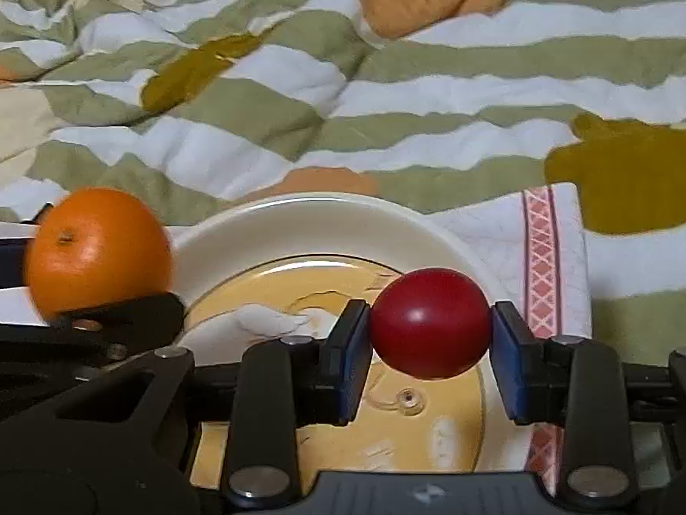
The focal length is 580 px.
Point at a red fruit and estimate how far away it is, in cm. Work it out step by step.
Location: (433, 317)
Edges: (430, 269), (430, 379)
Span in the image = 379 − 269 = 110 px
Actual span ≈ 2.7 cm
Distance from the camera = focal length × actual span ÷ span in the image = 580 × 2.7 ÷ 110 = 14.2 cm
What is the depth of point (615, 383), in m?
0.08
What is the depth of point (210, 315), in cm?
26.9
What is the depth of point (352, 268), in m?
0.28
